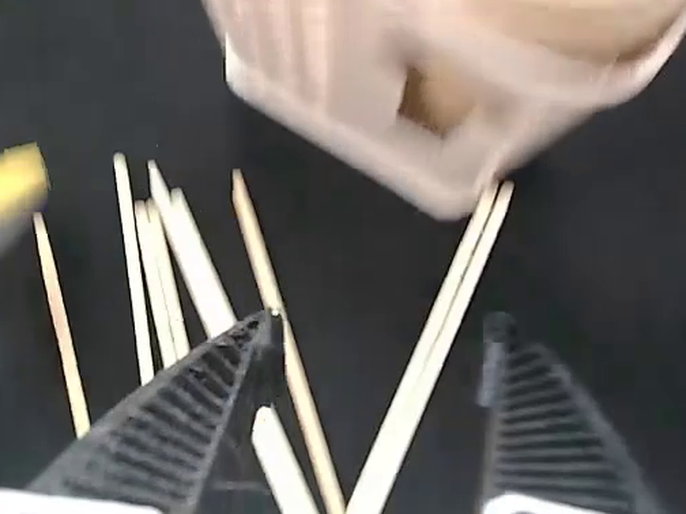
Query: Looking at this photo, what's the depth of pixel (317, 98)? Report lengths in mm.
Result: 254 millimetres.
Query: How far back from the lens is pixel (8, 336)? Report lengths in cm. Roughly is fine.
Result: It's about 28 centimetres away.
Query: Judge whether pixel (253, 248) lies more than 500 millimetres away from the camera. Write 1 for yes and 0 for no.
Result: 0
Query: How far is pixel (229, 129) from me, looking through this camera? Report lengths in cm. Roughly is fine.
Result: Its depth is about 29 centimetres.
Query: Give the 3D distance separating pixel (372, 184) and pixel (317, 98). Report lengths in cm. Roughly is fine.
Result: Around 5 centimetres.
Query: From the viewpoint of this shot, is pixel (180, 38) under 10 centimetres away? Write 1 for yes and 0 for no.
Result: 0
